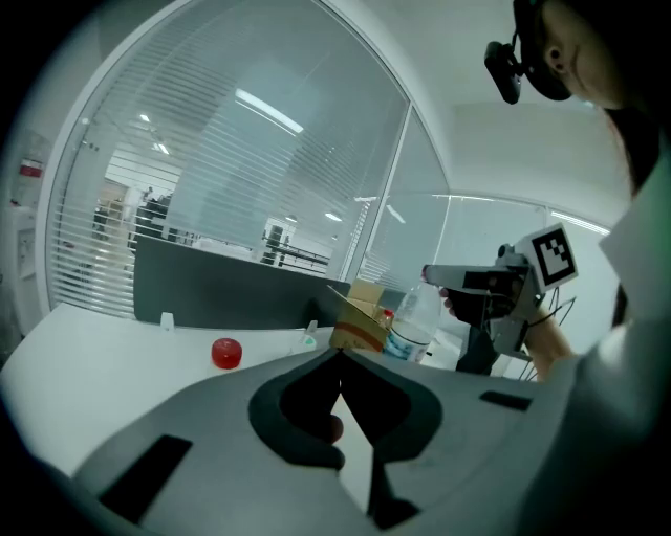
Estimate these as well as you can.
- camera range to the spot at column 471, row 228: 56.8 in
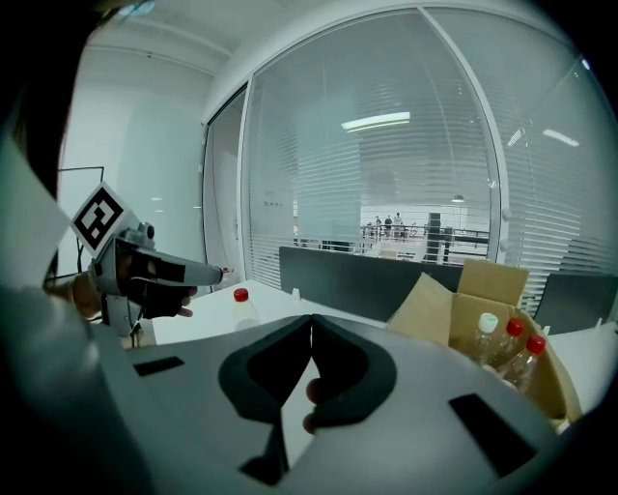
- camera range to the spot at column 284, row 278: 28.0 in
